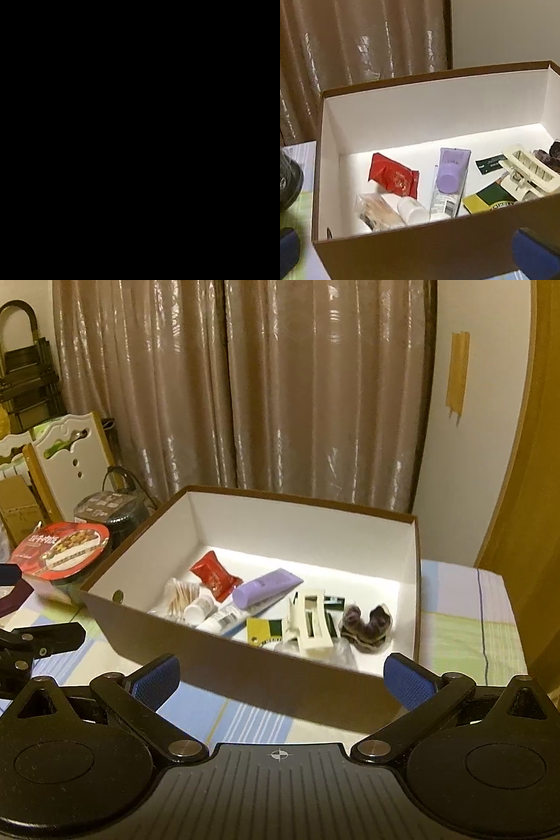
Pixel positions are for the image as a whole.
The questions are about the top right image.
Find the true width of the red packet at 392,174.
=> It's about 4.1 centimetres across.
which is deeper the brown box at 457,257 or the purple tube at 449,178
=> The purple tube is the farther one.
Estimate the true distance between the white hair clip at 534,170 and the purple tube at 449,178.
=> Somewhere around 10.4 centimetres.
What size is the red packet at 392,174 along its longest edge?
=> around 6.9 centimetres
